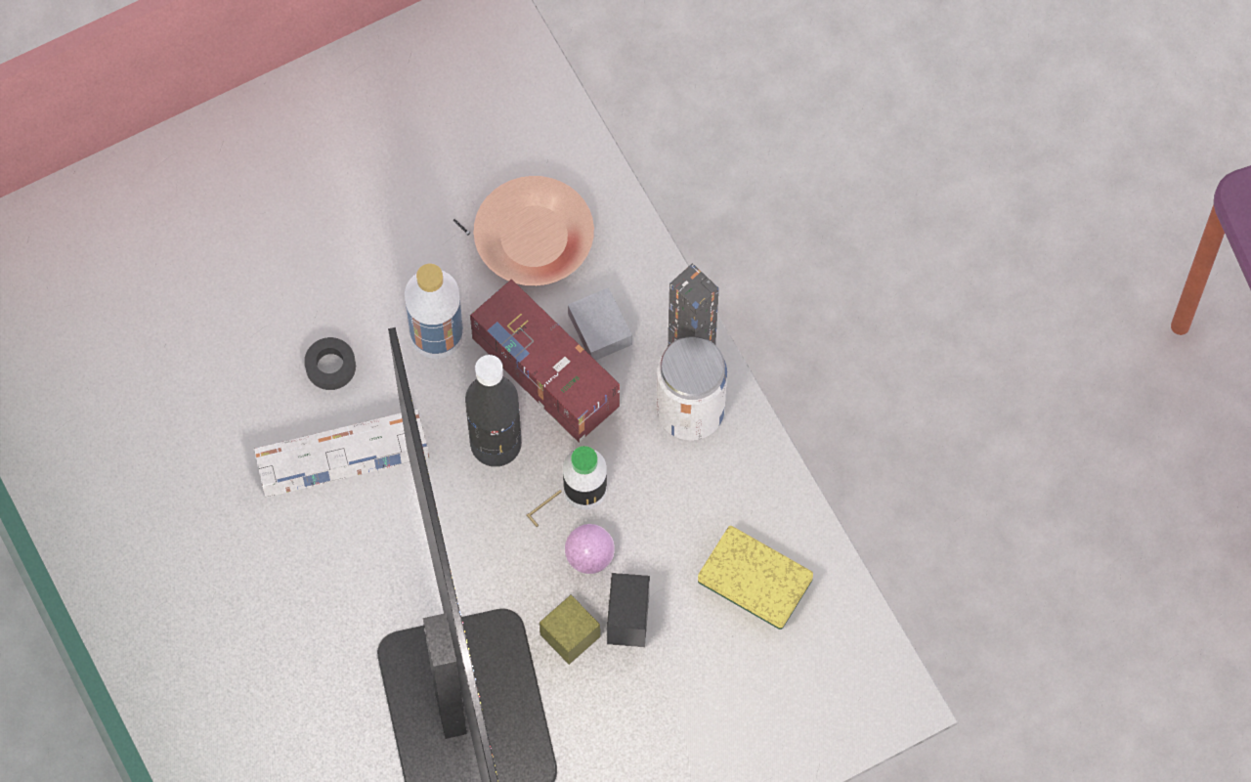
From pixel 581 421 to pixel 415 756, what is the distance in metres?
0.43

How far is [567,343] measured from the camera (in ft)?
13.82

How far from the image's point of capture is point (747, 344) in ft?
17.41

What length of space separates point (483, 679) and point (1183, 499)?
1.46 metres

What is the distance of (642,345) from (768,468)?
21.2 centimetres

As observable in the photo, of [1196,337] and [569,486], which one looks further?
[1196,337]

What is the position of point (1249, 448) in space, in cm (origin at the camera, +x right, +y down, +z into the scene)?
(89.5, 8.2, 524.5)

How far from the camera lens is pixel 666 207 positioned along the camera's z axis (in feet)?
17.67

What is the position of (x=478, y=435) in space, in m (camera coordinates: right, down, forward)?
(-0.167, 0.051, 4.155)

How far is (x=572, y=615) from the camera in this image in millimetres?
4116

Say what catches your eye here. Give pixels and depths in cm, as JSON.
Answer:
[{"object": "box", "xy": [692, 306], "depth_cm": 410.0}]

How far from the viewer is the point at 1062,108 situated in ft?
17.87

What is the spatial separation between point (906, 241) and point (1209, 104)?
51.0cm

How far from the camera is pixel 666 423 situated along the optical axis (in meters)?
4.23

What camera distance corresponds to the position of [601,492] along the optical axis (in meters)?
4.19

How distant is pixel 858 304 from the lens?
209.79 inches

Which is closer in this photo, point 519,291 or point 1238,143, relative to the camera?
point 519,291

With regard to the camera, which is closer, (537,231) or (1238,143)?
(537,231)
